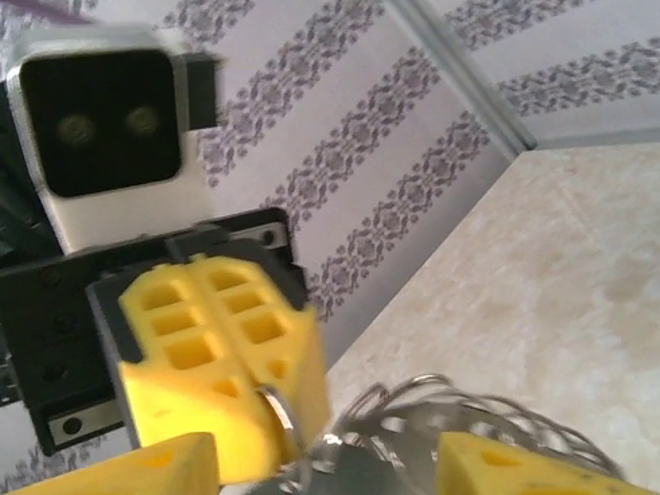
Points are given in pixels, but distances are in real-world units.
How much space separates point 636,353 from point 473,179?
491 millimetres

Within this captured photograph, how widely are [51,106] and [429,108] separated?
2.504 ft

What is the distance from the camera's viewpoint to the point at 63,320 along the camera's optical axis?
15.9 cm

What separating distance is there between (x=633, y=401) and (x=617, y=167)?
333 mm

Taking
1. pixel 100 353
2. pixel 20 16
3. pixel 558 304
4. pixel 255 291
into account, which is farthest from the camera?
pixel 20 16

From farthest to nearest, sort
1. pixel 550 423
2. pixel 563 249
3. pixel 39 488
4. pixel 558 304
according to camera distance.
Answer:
pixel 563 249, pixel 558 304, pixel 550 423, pixel 39 488

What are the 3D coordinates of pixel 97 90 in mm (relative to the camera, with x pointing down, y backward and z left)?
(-42, -143, 63)

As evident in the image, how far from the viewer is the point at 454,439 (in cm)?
8.6

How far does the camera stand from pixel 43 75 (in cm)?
13.4

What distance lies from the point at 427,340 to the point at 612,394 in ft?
0.863

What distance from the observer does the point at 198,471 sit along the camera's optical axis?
8.2 centimetres

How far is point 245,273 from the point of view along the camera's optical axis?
153 mm

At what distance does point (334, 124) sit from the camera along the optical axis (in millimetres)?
803

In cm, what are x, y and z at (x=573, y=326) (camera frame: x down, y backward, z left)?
(7.5, -50.1, -23.1)

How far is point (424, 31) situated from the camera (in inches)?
31.85

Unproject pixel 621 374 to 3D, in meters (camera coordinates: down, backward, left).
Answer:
(0.103, -0.425, -0.236)

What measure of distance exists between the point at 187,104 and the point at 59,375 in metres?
0.093

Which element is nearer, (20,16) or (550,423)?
(550,423)

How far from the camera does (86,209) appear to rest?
0.162 meters

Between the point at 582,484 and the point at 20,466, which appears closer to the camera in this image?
the point at 582,484

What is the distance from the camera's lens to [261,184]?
30.79 inches

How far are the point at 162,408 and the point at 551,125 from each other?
0.816m
